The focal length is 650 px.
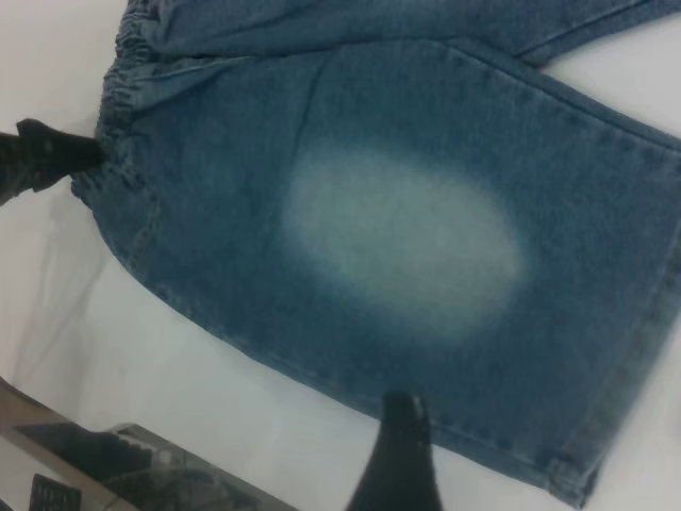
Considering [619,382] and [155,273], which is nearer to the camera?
[619,382]

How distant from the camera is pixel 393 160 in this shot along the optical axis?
427 mm

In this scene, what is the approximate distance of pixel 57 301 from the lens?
0.57 metres

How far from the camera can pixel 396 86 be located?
43.4 centimetres

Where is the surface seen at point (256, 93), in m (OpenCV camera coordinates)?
(-0.059, -0.127, 0.493)

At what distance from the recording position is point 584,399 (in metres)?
0.34

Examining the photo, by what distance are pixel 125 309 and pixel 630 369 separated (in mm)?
371

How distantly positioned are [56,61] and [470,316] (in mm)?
482

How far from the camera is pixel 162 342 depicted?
49.5 cm

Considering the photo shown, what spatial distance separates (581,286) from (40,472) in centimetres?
101.2

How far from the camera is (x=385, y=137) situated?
43.2 cm

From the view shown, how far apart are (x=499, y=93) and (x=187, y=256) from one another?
24.7cm

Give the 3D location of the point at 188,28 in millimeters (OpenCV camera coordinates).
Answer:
(-121, -192, 539)

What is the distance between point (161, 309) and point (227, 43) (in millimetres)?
216

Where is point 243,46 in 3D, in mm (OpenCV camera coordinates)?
(-72, -168, 508)

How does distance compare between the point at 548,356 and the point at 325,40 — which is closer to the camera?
the point at 548,356

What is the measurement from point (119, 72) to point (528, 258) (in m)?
0.39

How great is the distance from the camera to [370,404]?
15.02 inches

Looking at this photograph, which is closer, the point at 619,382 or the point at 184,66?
the point at 619,382

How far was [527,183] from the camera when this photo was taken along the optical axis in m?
0.38

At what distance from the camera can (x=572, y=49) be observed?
0.39 metres
